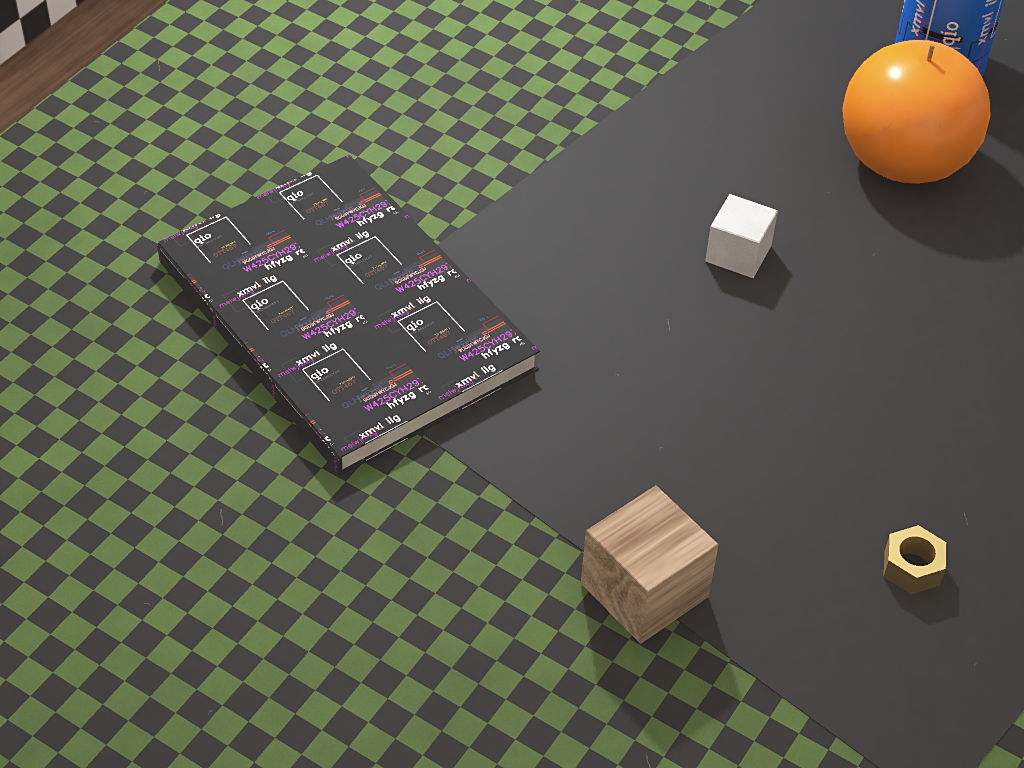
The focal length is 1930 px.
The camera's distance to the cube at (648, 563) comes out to 83.2 cm.
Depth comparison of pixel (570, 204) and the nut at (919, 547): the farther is pixel (570, 204).
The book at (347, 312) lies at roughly 95.9 cm from the camera.
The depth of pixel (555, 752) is 81.8 cm.
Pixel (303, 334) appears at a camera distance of 94.8 cm.
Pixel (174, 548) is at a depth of 88.0 cm.
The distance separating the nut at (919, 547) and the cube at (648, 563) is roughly 13.9 cm.
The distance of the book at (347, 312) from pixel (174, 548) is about 15.3 cm.
